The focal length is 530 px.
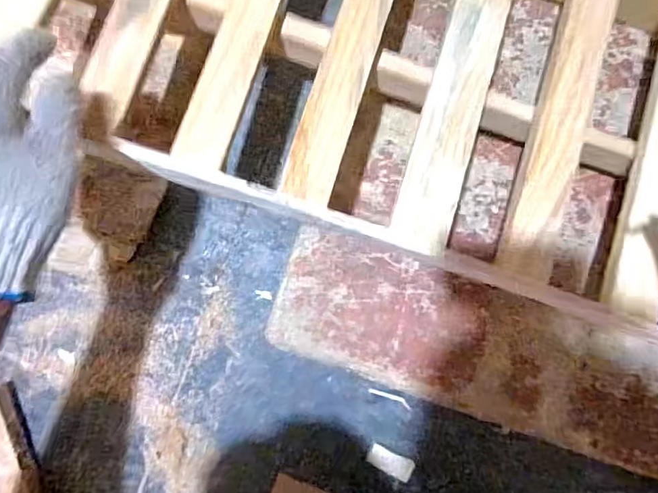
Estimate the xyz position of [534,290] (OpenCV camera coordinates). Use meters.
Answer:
(0.155, 0.030, 0.413)

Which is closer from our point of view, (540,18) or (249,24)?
(249,24)

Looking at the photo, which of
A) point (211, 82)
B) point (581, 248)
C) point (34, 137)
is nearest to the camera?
point (34, 137)

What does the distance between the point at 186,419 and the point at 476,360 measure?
0.27 m

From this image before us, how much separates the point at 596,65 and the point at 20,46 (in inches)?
16.43

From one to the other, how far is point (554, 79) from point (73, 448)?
1.733 feet

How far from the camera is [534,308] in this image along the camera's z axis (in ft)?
1.62

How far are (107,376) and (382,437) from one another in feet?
0.84

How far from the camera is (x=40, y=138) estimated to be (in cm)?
29.7

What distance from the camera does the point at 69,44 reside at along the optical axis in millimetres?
494

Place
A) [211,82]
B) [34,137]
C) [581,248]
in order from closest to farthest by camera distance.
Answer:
[34,137]
[211,82]
[581,248]

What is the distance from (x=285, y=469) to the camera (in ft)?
1.68

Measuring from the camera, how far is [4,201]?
28.8 cm

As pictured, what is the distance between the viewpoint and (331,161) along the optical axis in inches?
15.37

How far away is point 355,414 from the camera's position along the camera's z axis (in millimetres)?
508

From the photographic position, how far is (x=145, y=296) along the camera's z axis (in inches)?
19.98

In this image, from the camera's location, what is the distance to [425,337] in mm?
494

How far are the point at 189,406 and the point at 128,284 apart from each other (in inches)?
4.93

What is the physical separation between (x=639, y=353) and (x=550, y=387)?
8.3 centimetres

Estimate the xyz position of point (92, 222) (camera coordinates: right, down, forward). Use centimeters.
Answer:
(-21.9, -2.4, 49.0)

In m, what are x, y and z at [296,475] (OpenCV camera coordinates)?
(-0.030, 0.202, 0.513)

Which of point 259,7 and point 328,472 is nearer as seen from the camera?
point 259,7
